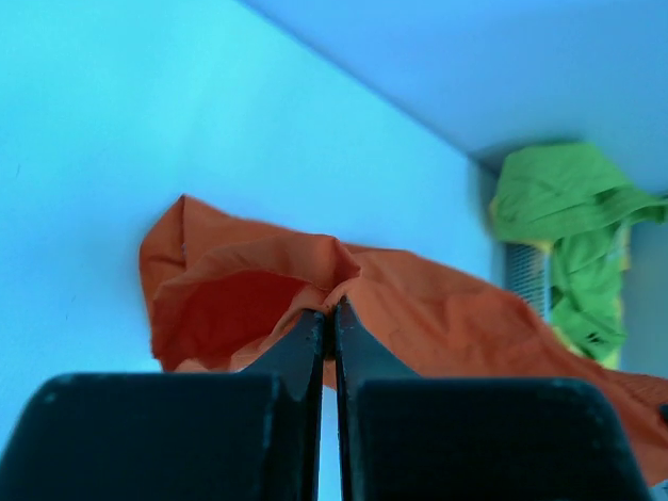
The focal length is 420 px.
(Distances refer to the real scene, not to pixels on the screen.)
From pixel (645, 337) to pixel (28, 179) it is 1.029 m.
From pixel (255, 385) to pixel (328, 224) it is 0.608 m.
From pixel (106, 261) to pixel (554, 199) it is 0.713 m.
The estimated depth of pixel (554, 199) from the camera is 0.734 m.
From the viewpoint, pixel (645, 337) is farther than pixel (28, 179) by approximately 0.356 m.
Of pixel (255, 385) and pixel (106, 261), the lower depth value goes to pixel (255, 385).
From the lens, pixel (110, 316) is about 0.449 m away.
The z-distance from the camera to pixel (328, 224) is 0.641 m.
